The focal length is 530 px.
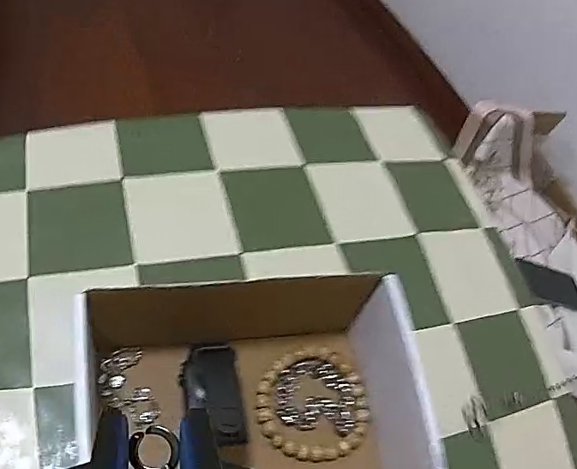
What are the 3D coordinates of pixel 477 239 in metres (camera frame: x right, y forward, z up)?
(0.174, 0.459, -0.001)

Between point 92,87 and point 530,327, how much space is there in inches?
40.74

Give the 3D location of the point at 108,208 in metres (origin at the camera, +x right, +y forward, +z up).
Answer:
(-0.134, 0.380, 0.021)

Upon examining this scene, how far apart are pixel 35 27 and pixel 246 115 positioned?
3.507ft

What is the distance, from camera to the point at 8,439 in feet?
0.866

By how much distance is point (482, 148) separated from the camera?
828 millimetres

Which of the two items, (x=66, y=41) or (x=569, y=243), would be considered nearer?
(x=569, y=243)

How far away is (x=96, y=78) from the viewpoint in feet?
3.725

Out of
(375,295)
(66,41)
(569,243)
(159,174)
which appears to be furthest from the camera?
(66,41)

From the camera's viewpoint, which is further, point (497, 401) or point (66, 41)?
point (66, 41)

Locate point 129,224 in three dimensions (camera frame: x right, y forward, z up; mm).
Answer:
(-116, 376, 8)

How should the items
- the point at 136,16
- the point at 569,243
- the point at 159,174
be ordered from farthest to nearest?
the point at 136,16 → the point at 569,243 → the point at 159,174

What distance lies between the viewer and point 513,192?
0.917 meters

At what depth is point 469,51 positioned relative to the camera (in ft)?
3.982

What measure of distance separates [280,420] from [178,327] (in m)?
0.088

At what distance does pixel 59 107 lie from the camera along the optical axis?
105.2 cm

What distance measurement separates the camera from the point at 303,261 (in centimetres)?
39.5

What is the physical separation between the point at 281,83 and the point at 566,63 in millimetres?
679

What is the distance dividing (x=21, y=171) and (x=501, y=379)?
16.34 inches

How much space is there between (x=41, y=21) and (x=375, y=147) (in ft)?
3.806

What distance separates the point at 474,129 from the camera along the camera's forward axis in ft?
2.727

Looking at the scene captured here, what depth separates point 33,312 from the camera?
0.316 meters

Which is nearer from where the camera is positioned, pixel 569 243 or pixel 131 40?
pixel 569 243
